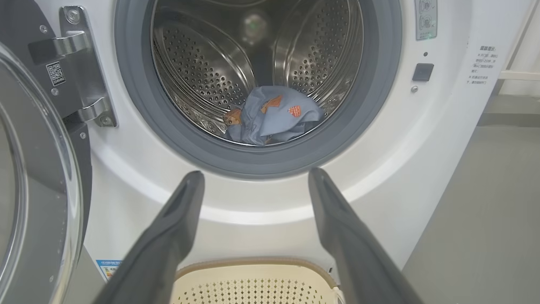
Input: Is the hinge at [81, 71] nearer the camera than the surface at [486, 294], or is it the reverse?
A. the surface at [486, 294]
B. the hinge at [81, 71]
Output: B. the hinge at [81, 71]
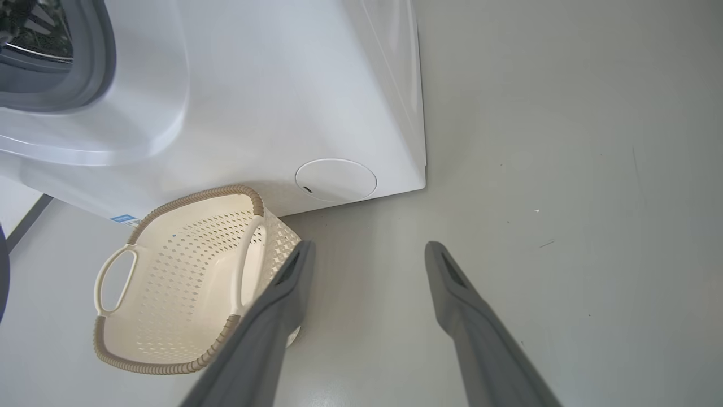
Input: Is the blue label at [121, 218] nearer the camera than the white washing machine at [253, 85], or is it the reverse?
A. the white washing machine
B. the blue label
Output: A. the white washing machine
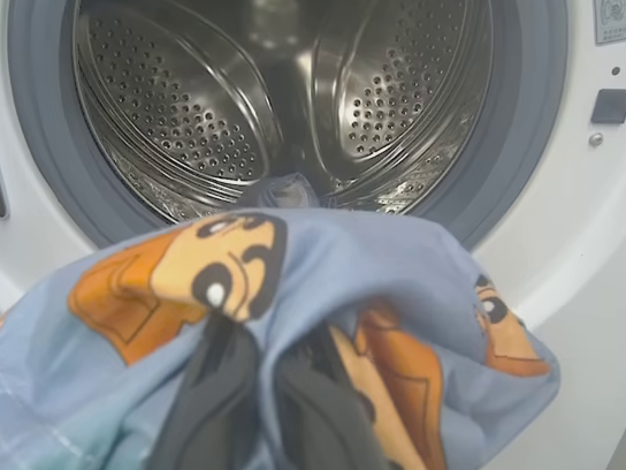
Input: Is the surface at [504, 52] nearer the camera than the surface at [53, 33], or is it the reverse?
A. the surface at [504, 52]
B. the surface at [53, 33]
Output: B. the surface at [53, 33]
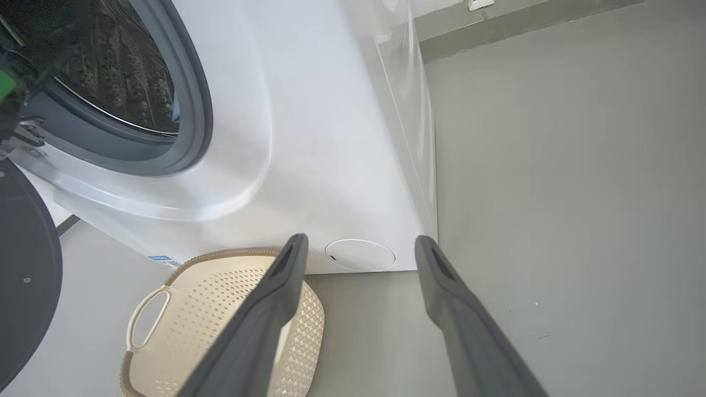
Input: Is the small blue label at [160, 258] nearer the camera than the surface at [167, 189], or is it the reverse?
A. the surface at [167, 189]
B. the small blue label at [160, 258]
Output: A. the surface at [167, 189]
